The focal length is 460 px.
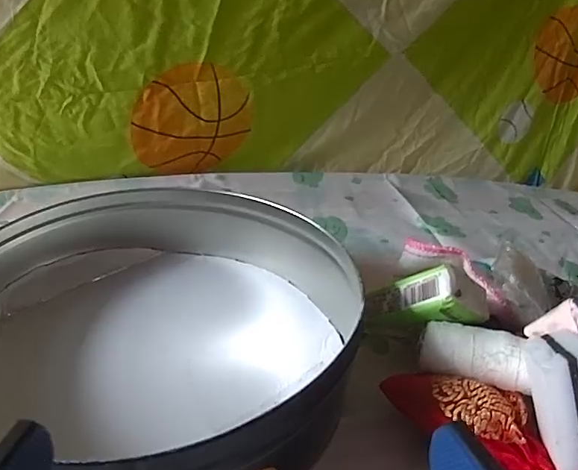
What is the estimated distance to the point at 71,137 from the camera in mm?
502

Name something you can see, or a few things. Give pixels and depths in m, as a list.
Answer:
- round cookie tin (134, 352): 0.272 m

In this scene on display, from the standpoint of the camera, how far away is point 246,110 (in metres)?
0.54

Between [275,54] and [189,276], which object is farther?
[275,54]

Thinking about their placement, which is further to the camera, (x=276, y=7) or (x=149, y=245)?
(x=276, y=7)

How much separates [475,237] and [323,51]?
272 millimetres

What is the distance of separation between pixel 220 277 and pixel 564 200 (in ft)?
1.83

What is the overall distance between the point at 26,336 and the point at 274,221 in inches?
7.80

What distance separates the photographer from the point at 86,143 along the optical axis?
0.51 m

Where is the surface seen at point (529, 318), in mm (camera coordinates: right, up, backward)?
(164, -51, -274)

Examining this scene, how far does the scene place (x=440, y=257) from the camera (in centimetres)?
31.3

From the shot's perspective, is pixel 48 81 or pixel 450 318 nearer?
pixel 450 318

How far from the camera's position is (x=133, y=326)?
29.6cm

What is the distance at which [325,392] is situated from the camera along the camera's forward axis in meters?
0.19

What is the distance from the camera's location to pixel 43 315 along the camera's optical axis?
0.971 ft

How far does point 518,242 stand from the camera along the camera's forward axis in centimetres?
46.4

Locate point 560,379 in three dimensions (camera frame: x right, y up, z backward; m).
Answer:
(0.120, -0.058, -0.166)

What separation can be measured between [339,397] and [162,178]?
1.365 feet
